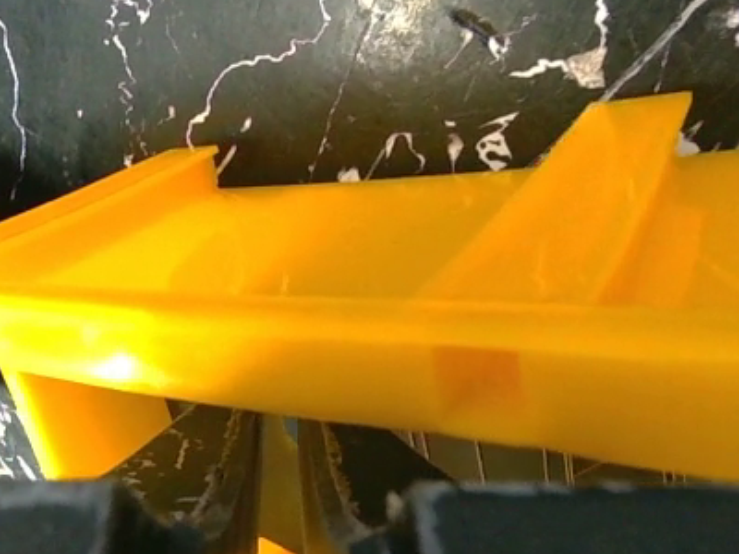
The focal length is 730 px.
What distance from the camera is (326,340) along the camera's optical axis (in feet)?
0.24

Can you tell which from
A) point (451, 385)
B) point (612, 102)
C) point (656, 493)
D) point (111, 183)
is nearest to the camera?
point (656, 493)

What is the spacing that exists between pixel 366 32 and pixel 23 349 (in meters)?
0.08

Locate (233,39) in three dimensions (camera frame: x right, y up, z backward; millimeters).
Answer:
(-28, 48, -143)

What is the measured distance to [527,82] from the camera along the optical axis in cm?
12.3

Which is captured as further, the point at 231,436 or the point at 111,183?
the point at 111,183

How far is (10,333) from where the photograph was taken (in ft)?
0.31

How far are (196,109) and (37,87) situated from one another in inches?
2.01

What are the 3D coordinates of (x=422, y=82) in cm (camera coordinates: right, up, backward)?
(0.9, 3.5, -13.0)

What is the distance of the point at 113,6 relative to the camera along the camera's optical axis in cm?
15.3

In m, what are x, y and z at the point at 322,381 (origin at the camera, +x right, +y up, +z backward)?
(-0.005, -0.011, -0.075)

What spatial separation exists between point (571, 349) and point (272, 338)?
0.03 meters

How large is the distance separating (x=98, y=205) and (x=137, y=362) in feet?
0.19

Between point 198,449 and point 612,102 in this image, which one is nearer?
point 198,449

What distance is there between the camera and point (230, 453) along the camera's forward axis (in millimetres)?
90

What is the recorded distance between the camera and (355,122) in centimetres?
14.0

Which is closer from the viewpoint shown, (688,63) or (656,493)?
(656,493)

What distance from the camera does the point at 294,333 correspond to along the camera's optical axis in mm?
74

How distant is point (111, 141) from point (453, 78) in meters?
0.09

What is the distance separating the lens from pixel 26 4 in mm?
164

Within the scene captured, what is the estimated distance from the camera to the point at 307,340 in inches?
2.89

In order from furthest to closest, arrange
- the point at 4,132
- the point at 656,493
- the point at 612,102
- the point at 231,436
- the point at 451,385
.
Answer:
the point at 4,132 > the point at 612,102 > the point at 231,436 > the point at 451,385 > the point at 656,493

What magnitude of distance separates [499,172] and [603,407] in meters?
0.07
